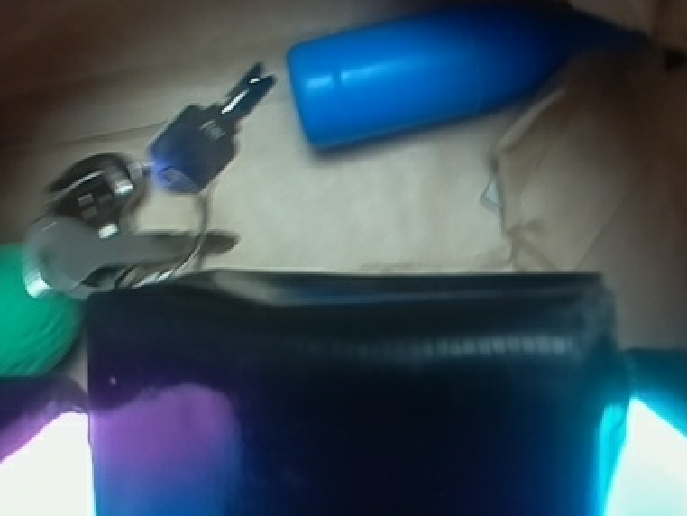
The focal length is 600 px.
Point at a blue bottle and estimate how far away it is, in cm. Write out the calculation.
Position in the image: (451, 64)
Edges: (454, 7), (479, 113)
Apparent span = sqrt((479 - 454)**2 + (113 - 7)**2) = 109 px
True span ~ 3.5 cm
Distance = focal length * true span / apparent span = 600 * 3.5 / 109 = 19.3 cm
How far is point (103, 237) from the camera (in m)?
0.19
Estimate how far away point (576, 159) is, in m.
0.20
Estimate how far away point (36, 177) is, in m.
0.21
